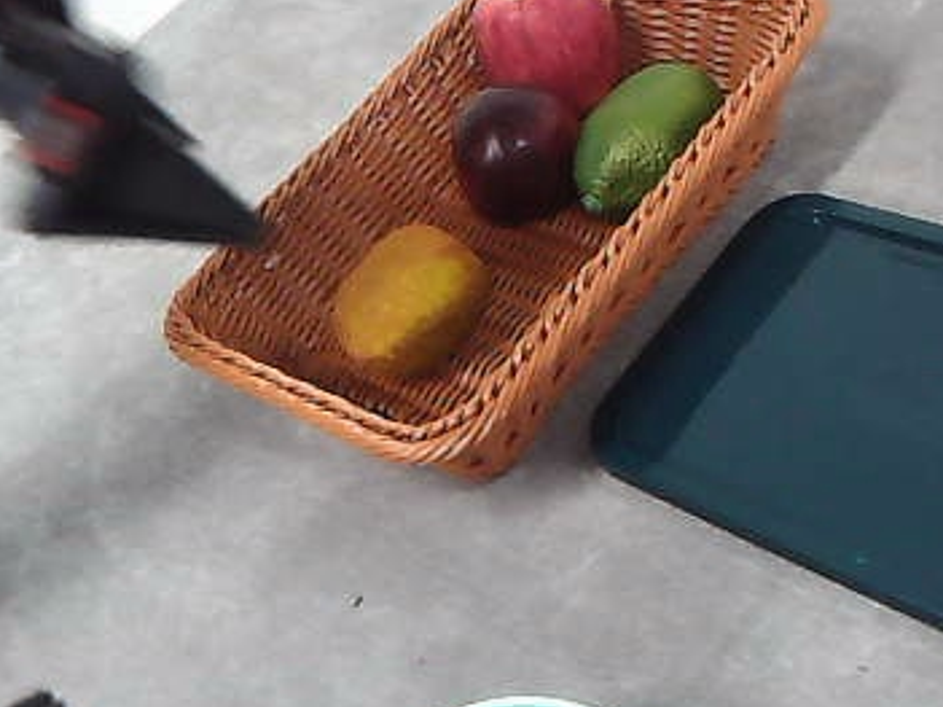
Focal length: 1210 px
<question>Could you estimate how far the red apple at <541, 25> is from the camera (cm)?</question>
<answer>around 56.1 cm</answer>
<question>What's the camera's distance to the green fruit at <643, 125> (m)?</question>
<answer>around 0.514 m</answer>
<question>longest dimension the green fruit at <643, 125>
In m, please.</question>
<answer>around 0.073 m</answer>
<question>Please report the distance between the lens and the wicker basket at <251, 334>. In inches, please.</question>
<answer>around 22.0 in</answer>
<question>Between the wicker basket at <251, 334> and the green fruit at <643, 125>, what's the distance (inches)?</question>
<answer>around 7.9 in</answer>
